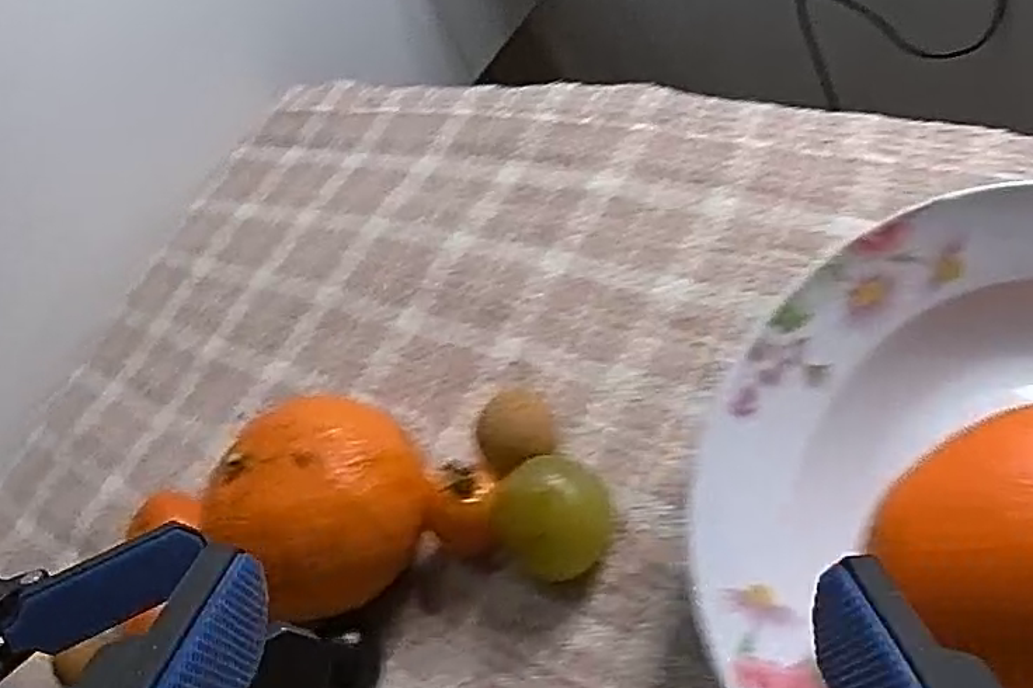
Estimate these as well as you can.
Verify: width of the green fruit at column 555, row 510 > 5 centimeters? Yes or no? no
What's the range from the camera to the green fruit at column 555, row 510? roughly 22.6 centimeters
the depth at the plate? roughly 21.9 centimeters
